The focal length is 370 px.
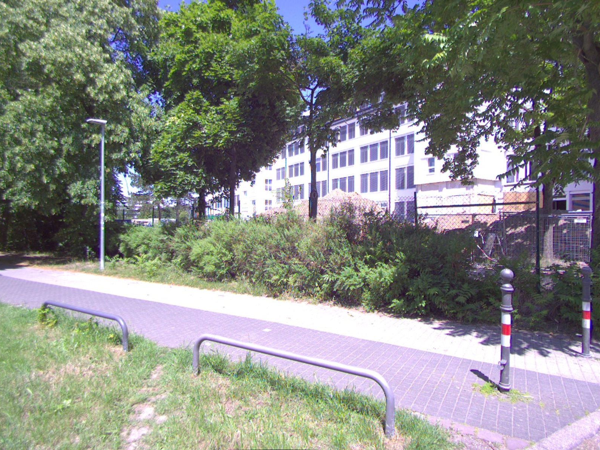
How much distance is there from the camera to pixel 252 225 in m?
8.73

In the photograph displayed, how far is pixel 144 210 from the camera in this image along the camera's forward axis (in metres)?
64.0

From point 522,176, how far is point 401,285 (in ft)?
8.53

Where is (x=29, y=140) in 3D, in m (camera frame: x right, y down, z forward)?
(-9.31, -2.81, 12.22)

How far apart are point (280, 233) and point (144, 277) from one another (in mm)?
4105

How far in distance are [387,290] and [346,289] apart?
743 millimetres

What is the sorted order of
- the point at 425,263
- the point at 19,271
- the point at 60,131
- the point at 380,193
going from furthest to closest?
the point at 380,193
the point at 60,131
the point at 19,271
the point at 425,263

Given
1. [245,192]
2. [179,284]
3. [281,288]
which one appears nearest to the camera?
[281,288]

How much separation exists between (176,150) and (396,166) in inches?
1655

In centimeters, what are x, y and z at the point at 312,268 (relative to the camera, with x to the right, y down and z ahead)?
(25, 87, 772)

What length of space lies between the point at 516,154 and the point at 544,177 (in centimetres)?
47

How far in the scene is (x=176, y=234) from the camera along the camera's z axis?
10802 mm

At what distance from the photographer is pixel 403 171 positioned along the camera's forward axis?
4809 centimetres

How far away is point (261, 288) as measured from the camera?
807cm

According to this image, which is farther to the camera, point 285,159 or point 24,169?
point 285,159

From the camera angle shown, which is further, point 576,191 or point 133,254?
point 576,191

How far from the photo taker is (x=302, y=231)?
8.93 metres

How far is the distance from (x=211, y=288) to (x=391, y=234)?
414cm

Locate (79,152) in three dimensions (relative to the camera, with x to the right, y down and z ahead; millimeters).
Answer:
(-8321, -2634, 13517)

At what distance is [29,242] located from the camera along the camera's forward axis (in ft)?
64.6

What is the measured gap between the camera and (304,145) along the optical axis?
380 inches

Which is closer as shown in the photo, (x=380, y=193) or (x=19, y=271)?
(x=19, y=271)

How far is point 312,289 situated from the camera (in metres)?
7.58
